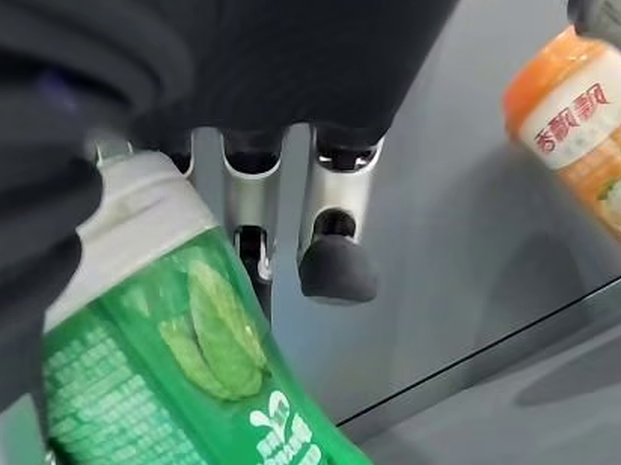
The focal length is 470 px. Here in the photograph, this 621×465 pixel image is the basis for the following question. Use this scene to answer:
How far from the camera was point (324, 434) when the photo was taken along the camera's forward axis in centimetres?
10.1

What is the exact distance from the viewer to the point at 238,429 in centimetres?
8.7

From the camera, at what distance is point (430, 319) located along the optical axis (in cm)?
27.9

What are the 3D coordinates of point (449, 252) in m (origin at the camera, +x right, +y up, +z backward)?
(0.078, -0.012, -0.288)

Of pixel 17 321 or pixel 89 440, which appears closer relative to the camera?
pixel 17 321

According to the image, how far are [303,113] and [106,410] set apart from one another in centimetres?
6.4

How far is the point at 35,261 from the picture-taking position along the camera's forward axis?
5.6 centimetres

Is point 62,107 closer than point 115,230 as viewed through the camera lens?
Yes

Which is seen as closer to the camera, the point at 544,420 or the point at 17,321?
the point at 17,321

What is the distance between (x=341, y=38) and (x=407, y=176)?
23.4 cm

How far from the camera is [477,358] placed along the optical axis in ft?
0.896

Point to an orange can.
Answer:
[618, 166]

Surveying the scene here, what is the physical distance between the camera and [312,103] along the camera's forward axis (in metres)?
0.080

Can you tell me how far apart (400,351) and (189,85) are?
0.769 feet

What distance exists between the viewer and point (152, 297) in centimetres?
8.3

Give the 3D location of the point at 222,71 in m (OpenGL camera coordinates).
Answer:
(-0.012, 0.022, -0.068)

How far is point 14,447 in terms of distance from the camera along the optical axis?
6.5 centimetres

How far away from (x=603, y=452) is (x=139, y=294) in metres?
0.111
